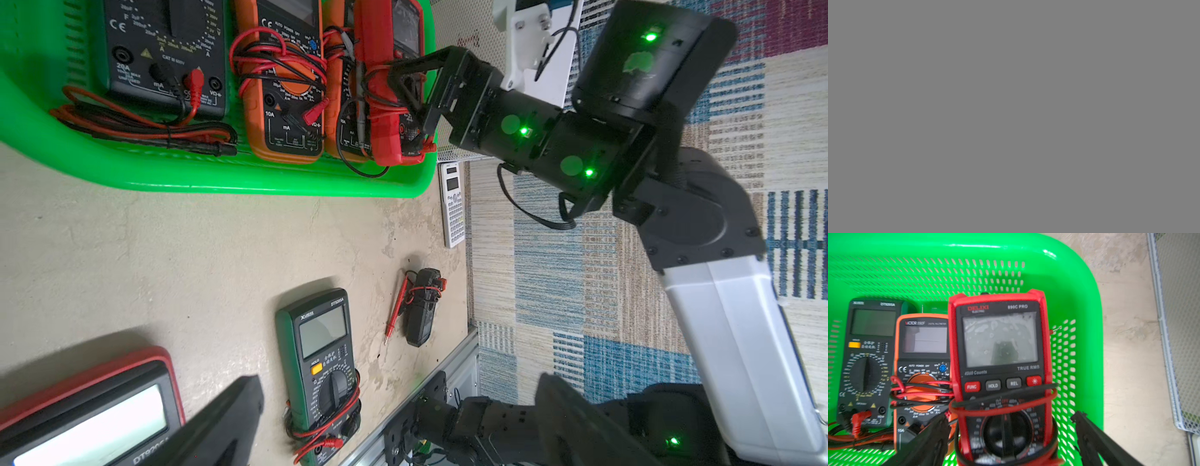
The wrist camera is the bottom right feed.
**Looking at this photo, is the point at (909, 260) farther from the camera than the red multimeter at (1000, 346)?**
Yes.

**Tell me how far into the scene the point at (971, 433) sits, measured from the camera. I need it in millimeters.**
100

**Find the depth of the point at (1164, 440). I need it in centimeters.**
19.6

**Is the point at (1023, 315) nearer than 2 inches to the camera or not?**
No.

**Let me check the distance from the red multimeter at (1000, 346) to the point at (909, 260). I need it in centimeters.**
13.6

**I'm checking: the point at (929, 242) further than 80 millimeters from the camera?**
Yes.

